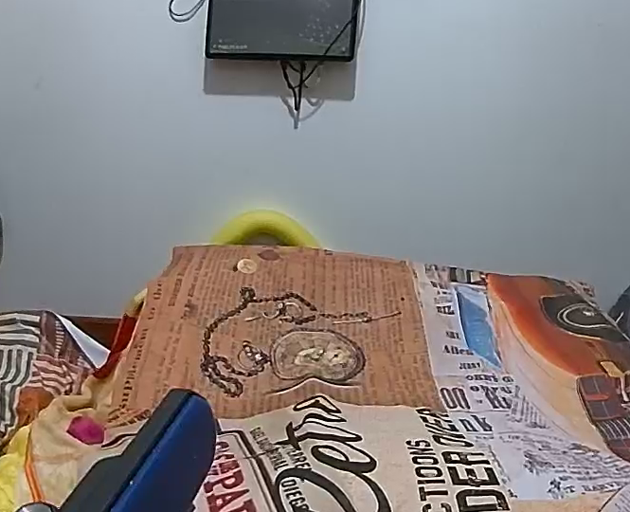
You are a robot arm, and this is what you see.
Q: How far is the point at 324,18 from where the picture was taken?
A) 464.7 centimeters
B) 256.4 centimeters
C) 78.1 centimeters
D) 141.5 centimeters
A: D) 141.5 centimeters
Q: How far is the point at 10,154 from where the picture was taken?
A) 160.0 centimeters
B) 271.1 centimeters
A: A) 160.0 centimeters
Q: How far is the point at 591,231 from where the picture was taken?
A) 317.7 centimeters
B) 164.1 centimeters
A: B) 164.1 centimeters
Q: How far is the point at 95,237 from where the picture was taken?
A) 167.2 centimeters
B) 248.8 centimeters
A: A) 167.2 centimeters
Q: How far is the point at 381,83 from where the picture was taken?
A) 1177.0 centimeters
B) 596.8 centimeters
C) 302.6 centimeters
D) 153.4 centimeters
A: D) 153.4 centimeters
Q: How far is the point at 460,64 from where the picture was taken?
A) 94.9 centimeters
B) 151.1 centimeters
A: B) 151.1 centimeters
